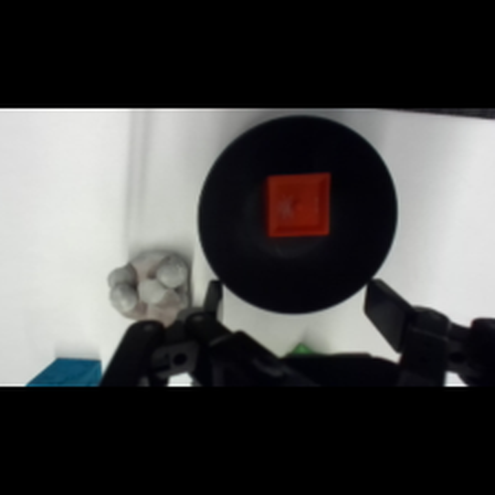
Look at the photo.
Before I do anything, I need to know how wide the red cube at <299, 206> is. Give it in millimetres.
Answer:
Roughly 59 mm.
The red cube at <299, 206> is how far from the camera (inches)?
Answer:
Looks like 10.2 in.
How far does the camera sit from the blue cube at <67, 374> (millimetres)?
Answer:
Roughly 303 mm from the viewpoint.
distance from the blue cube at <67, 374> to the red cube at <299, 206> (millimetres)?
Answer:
317 mm or so.
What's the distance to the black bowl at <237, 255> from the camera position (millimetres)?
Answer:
About 279 mm.
